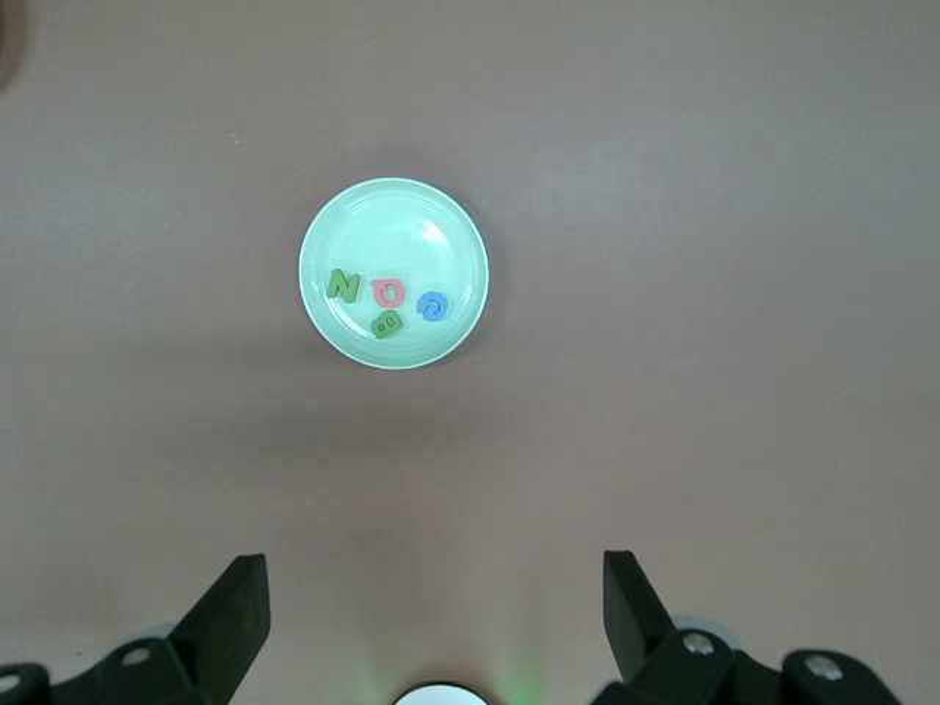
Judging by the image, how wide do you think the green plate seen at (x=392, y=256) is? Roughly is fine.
It measures about 8 inches.
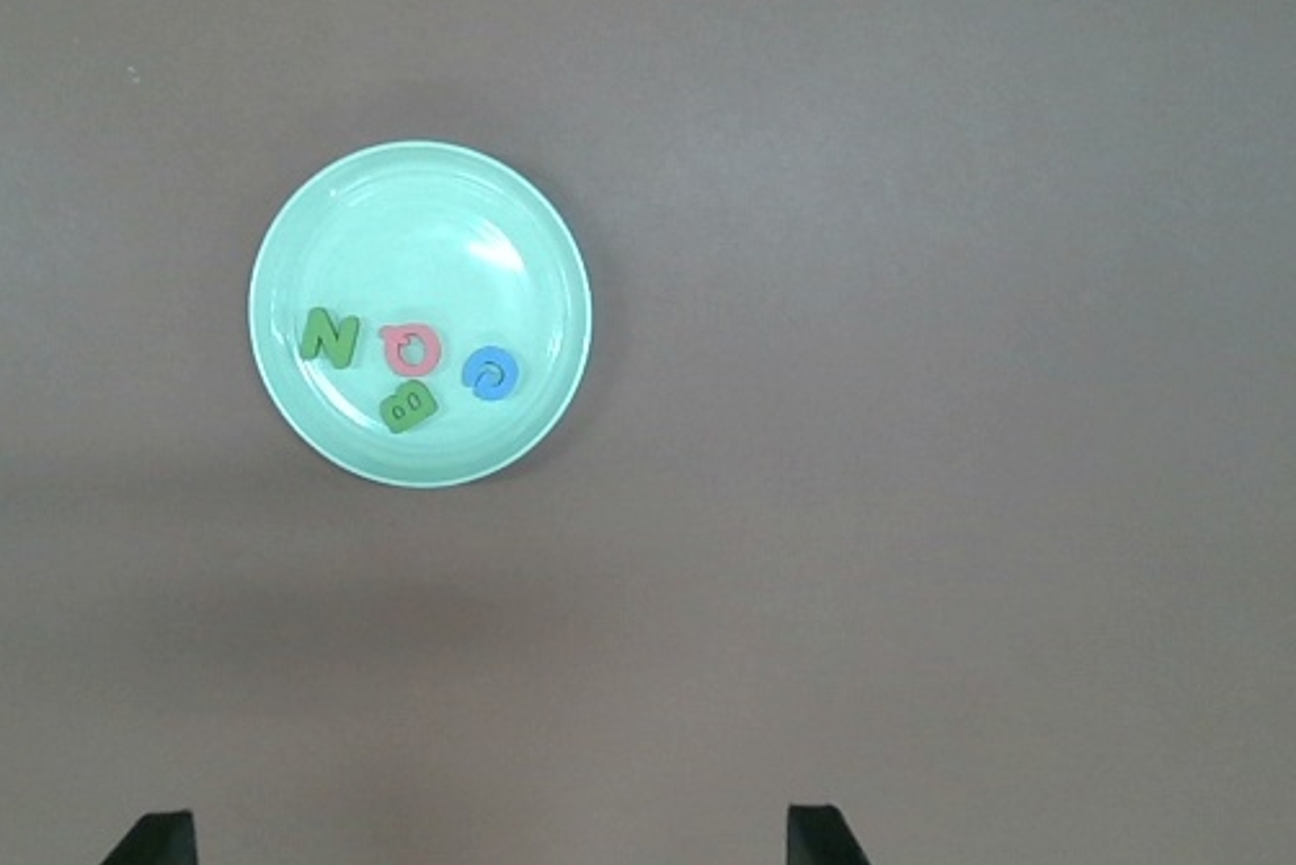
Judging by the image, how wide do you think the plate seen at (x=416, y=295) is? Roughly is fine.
It measures about 8 inches.
